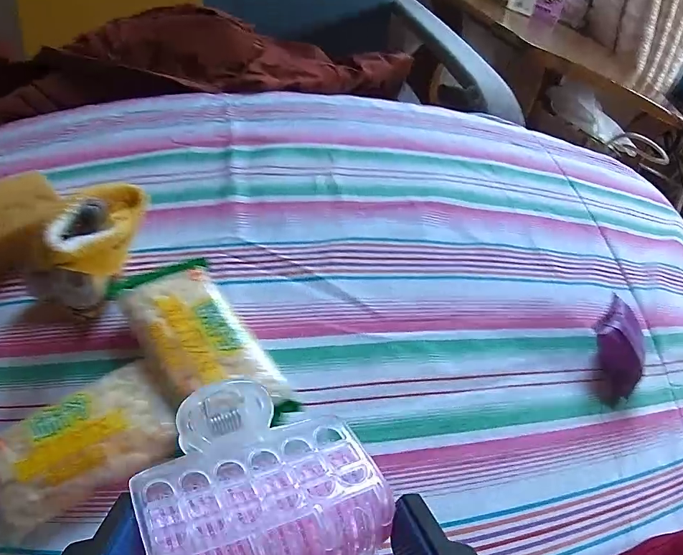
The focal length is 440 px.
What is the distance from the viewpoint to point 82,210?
197 millimetres

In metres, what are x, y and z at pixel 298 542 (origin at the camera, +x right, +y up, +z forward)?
(-0.009, -0.060, 0.088)

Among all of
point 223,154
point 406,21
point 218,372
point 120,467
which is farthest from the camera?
point 406,21

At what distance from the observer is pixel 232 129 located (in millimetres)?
355

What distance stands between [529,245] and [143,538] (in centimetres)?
32.6

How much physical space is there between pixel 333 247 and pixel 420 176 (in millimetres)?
118

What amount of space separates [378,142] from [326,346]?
0.212 metres

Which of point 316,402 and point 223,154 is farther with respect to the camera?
point 223,154

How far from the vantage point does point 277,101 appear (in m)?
0.396

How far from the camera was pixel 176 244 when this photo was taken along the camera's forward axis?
26.5 centimetres

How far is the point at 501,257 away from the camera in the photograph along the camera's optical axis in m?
0.311

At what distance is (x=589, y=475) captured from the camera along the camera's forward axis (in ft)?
0.697

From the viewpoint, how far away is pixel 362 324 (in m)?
0.249

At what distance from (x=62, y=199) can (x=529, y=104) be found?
34.52 inches

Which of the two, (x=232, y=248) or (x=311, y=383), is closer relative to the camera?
(x=311, y=383)

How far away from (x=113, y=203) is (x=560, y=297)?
0.976 feet

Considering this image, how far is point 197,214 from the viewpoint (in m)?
0.284

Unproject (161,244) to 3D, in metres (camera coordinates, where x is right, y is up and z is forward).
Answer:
(-0.112, 0.024, 0.264)

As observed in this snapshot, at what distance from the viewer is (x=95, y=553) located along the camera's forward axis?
6.4cm

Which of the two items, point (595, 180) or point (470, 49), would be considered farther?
point (470, 49)

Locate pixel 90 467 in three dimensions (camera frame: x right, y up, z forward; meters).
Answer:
(-0.104, -0.076, 0.149)

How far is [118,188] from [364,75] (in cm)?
39.6

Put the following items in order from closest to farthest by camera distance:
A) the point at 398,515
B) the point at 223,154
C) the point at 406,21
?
1. the point at 398,515
2. the point at 223,154
3. the point at 406,21
